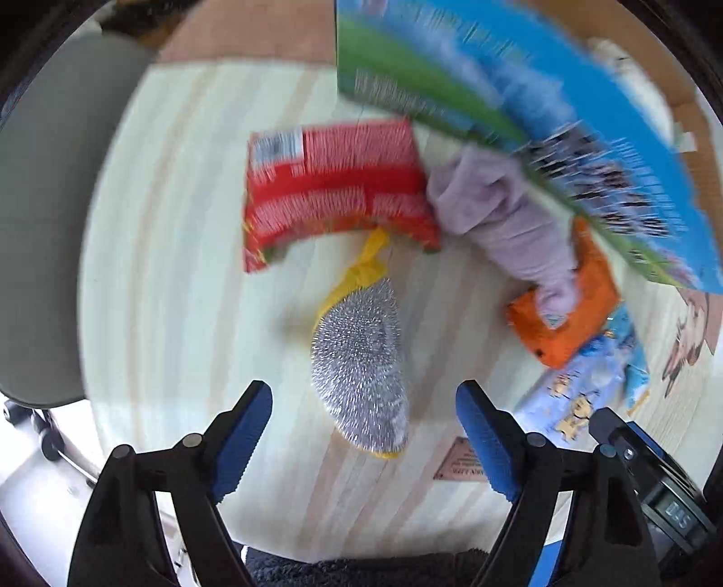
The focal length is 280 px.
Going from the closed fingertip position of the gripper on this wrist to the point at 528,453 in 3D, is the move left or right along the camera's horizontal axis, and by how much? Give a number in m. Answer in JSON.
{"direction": "right", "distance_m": 0.046}

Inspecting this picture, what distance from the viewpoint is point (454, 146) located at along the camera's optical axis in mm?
148

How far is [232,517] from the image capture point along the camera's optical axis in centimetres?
20.0

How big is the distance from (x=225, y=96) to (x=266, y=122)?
0.045 meters

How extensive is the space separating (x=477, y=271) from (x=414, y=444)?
0.440 feet

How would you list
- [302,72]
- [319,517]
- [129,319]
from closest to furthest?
1. [302,72]
2. [129,319]
3. [319,517]

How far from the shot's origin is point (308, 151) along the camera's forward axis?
0.458 feet

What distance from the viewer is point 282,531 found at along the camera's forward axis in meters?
0.206

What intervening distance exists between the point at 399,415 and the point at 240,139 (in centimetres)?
19.6

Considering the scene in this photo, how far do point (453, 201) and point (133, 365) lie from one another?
0.848 ft

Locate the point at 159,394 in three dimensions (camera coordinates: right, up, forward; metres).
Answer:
(-0.165, -0.071, 0.170)

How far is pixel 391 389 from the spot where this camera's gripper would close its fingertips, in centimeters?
2.2

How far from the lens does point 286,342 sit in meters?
0.169

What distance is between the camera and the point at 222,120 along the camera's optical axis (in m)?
0.138

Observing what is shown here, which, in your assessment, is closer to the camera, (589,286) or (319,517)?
(589,286)

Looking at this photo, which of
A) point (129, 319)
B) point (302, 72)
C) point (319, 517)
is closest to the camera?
point (302, 72)

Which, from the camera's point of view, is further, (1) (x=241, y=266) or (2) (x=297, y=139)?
(1) (x=241, y=266)

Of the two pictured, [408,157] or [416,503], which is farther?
[416,503]

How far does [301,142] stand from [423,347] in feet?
0.484

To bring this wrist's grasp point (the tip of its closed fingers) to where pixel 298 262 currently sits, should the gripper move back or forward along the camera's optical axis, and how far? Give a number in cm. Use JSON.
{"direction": "forward", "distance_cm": 3.0}

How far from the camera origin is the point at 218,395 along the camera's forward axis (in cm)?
17.3

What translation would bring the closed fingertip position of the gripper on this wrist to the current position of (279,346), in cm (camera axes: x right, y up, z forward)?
(-5.4, 0.9, 3.9)

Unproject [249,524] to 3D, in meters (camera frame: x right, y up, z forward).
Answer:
(-0.119, -0.225, 0.203)

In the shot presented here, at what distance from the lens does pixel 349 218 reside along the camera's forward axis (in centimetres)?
14.7

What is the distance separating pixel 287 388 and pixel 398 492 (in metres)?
0.136

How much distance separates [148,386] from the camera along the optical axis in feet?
0.553

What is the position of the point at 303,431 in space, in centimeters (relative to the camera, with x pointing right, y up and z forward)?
(-4.3, -9.0, 18.2)
